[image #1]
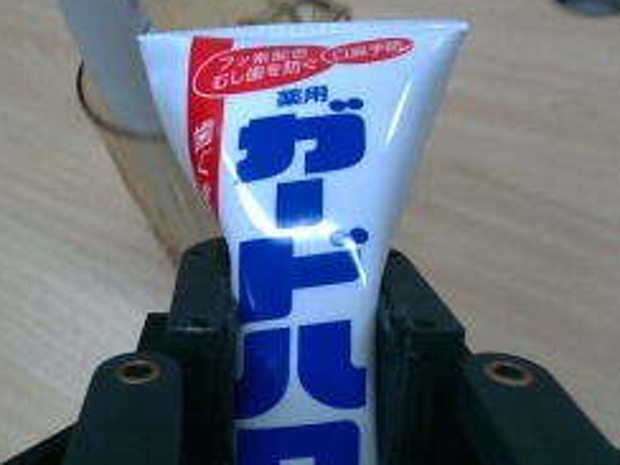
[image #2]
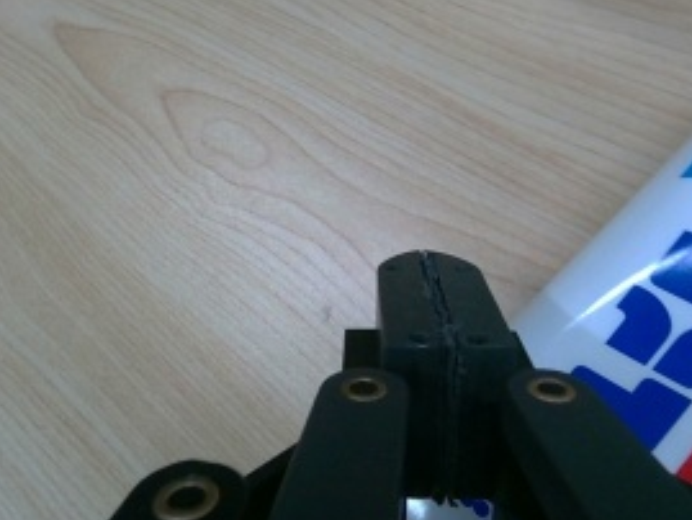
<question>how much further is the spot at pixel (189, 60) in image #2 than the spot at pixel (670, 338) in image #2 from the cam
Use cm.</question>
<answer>approximately 8.8 centimeters</answer>
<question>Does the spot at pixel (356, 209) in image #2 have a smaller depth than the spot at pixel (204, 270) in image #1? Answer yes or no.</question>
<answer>no</answer>
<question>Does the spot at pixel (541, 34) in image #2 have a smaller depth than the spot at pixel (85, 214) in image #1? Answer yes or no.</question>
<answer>yes</answer>
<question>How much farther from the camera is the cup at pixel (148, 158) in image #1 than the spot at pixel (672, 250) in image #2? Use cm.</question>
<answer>8.6 centimeters</answer>
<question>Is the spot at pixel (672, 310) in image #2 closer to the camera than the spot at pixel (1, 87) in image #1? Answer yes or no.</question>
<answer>yes</answer>
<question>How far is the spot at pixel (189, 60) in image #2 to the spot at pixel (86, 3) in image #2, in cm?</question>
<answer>approximately 5.3 centimeters</answer>
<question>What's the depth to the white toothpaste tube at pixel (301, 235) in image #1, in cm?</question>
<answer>approximately 8.5 centimeters</answer>
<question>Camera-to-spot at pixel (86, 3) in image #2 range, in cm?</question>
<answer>approximately 19.8 centimeters</answer>
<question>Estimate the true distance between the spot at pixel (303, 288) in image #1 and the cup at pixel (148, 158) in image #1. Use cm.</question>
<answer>approximately 11.5 centimeters</answer>
